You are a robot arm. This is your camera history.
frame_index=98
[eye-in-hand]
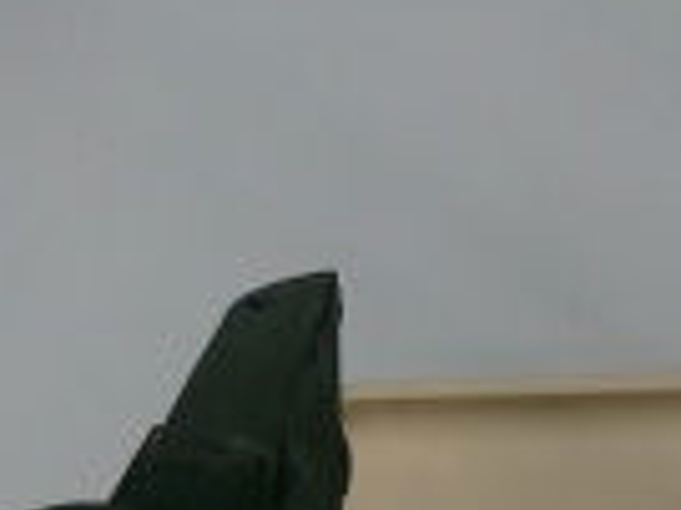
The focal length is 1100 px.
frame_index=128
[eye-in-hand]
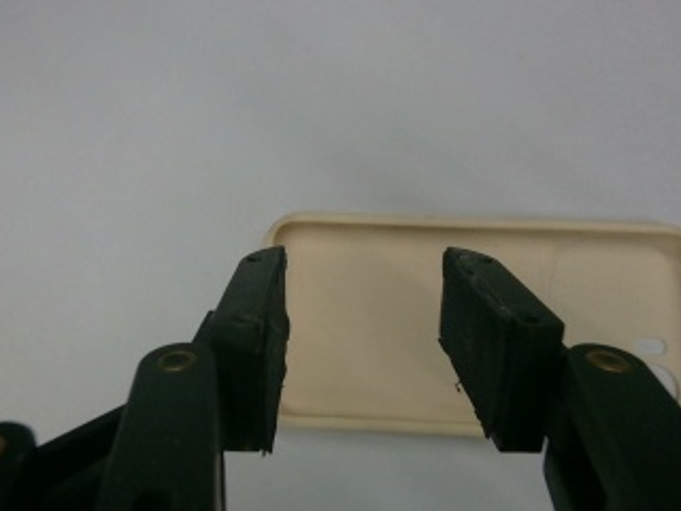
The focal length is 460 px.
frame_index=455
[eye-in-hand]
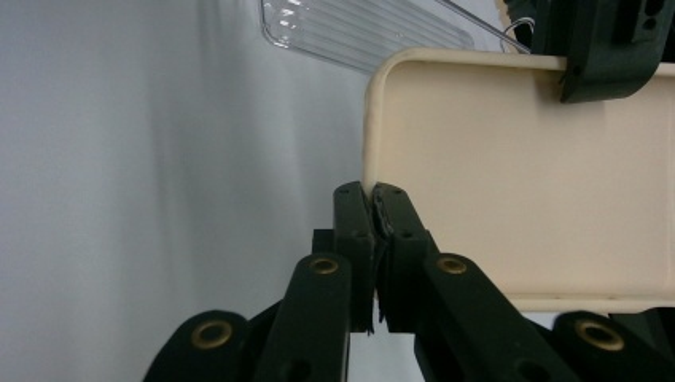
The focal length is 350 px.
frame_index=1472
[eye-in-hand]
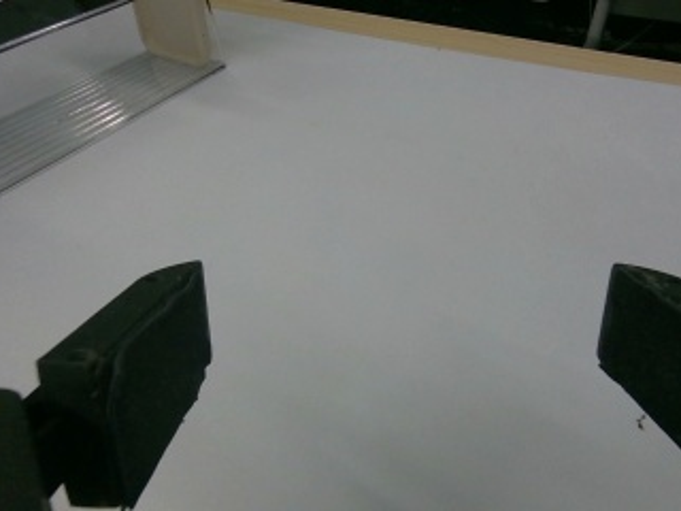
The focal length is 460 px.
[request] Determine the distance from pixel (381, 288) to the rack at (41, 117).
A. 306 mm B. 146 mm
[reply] A. 306 mm
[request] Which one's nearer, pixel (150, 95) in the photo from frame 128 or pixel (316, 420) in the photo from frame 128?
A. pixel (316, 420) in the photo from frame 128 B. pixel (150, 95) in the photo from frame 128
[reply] A. pixel (316, 420) in the photo from frame 128
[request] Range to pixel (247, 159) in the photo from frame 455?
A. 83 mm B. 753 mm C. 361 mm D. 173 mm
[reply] D. 173 mm
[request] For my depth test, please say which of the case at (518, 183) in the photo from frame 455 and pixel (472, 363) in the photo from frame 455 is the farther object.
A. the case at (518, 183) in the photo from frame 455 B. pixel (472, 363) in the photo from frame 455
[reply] A. the case at (518, 183) in the photo from frame 455
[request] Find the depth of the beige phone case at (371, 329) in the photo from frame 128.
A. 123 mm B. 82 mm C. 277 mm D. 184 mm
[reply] D. 184 mm
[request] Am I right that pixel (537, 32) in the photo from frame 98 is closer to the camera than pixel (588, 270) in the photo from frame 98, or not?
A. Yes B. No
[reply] B. No
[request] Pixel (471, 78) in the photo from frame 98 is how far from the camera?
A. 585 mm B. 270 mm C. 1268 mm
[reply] B. 270 mm
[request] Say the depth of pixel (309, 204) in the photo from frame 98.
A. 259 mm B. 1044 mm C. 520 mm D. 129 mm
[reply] A. 259 mm
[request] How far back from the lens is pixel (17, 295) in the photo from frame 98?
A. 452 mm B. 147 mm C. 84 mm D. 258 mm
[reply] D. 258 mm
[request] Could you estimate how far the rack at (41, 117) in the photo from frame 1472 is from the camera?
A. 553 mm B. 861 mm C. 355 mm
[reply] C. 355 mm
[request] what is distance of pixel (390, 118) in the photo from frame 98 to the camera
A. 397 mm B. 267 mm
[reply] B. 267 mm
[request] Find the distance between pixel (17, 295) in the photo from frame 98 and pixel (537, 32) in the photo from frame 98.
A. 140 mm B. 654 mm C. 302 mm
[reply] A. 140 mm
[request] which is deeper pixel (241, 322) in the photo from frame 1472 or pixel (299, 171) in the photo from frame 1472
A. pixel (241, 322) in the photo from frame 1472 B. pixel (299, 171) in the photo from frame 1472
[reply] B. pixel (299, 171) in the photo from frame 1472
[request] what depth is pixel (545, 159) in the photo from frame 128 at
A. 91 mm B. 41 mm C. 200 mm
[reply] C. 200 mm
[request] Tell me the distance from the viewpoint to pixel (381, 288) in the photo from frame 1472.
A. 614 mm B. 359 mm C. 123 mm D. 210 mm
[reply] D. 210 mm
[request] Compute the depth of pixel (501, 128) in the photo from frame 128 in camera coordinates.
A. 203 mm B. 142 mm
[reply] A. 203 mm
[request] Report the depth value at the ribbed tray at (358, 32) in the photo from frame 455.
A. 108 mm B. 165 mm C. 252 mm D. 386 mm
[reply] C. 252 mm
